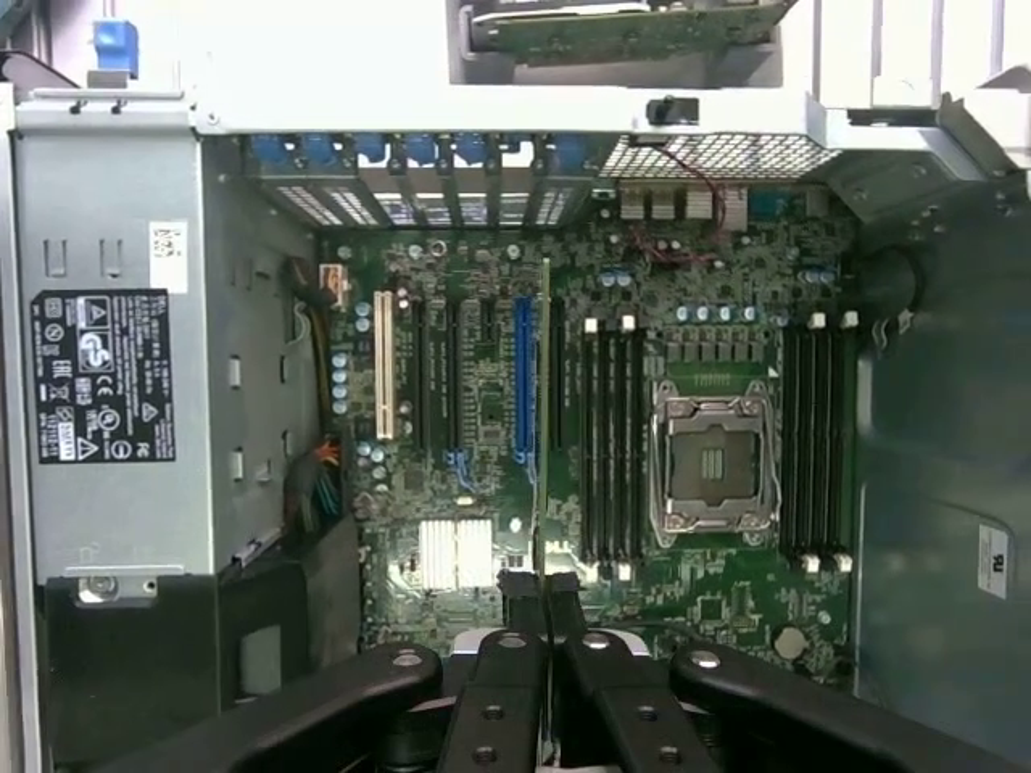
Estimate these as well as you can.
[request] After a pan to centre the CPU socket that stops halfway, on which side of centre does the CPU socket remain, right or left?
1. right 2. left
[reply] 1.
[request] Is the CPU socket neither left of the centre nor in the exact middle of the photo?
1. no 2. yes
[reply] 2.
